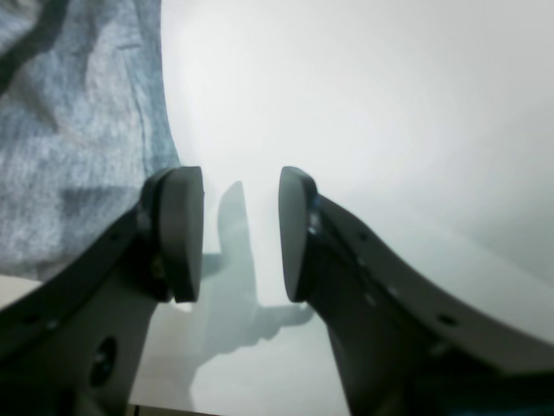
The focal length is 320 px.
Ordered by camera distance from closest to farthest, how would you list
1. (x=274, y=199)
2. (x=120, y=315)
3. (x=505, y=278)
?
(x=120, y=315)
(x=274, y=199)
(x=505, y=278)

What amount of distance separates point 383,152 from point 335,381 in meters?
0.149

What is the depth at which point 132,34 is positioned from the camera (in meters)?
0.115

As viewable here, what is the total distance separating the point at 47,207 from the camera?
0.396 ft

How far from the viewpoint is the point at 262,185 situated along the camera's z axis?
0.156 meters

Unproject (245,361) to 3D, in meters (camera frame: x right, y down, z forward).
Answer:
(-0.019, 0.090, 0.184)

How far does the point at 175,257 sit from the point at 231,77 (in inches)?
3.60

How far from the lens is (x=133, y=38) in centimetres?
11.5

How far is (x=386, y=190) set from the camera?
7.08 inches

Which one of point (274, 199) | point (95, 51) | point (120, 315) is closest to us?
point (120, 315)

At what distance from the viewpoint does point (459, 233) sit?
0.206m

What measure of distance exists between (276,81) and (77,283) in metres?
0.118

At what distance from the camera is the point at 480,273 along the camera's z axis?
223mm

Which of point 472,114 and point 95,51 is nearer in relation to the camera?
point 95,51

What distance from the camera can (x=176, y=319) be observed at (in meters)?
0.162

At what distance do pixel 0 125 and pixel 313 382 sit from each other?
0.699 feet

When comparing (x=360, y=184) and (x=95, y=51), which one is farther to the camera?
(x=360, y=184)

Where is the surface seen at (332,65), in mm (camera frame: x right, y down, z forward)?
(26, -67, 151)

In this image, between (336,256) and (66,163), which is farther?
(66,163)

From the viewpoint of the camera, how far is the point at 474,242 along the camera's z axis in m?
0.213

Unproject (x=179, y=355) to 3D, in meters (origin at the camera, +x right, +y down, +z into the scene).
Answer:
(-0.053, 0.080, 0.169)

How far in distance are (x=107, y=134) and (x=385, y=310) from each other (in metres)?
0.115

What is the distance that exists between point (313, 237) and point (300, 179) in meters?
0.019
